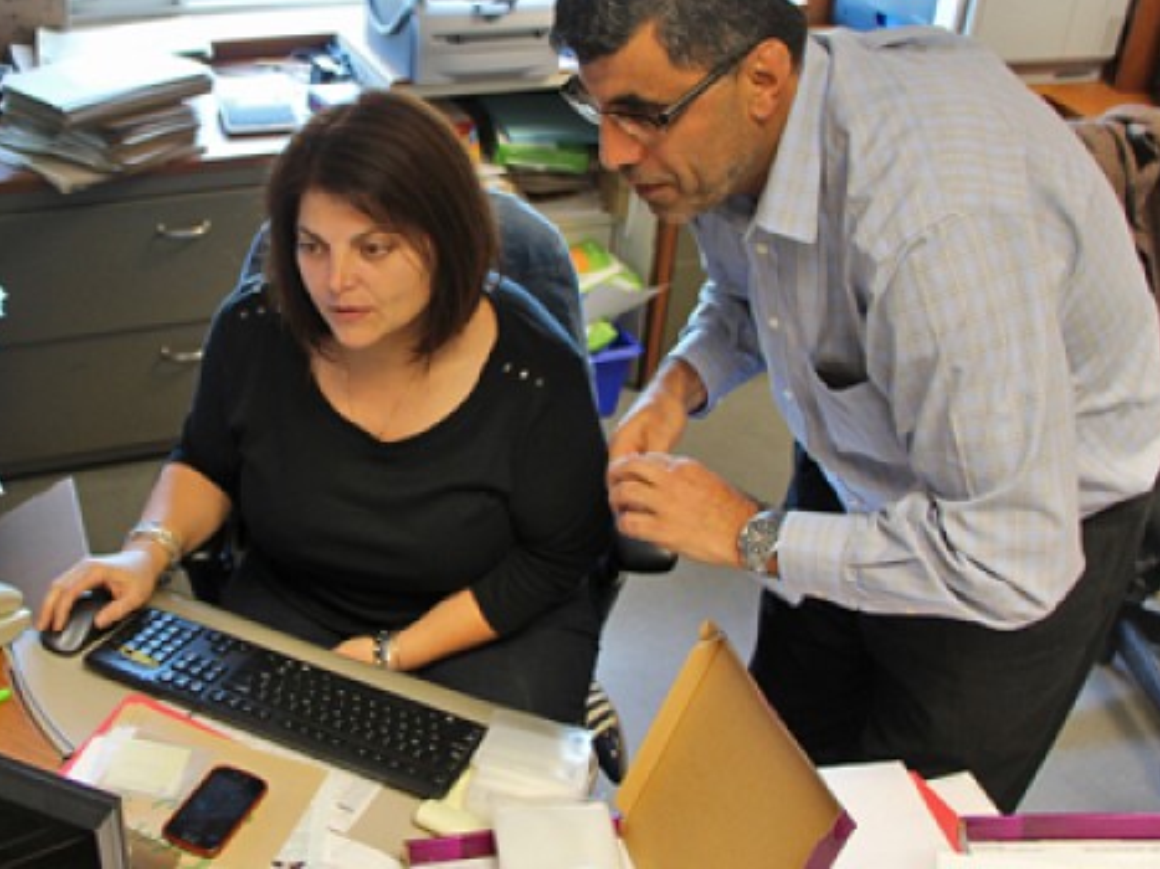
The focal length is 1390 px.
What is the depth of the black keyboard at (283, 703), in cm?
136.0
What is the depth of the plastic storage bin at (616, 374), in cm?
331.2
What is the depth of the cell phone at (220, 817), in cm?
122.5
